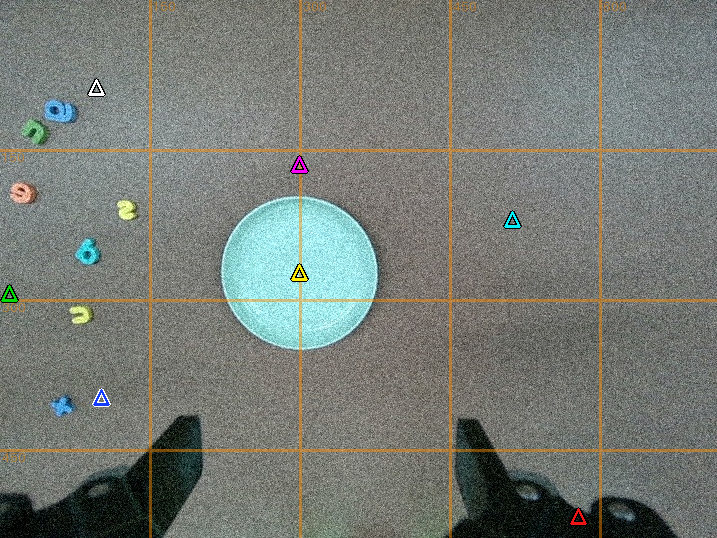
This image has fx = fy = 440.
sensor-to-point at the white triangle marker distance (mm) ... 534
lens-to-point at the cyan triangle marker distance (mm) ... 562
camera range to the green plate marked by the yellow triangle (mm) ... 569
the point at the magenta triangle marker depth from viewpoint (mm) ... 550
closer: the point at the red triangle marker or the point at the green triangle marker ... point at the red triangle marker
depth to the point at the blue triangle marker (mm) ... 613
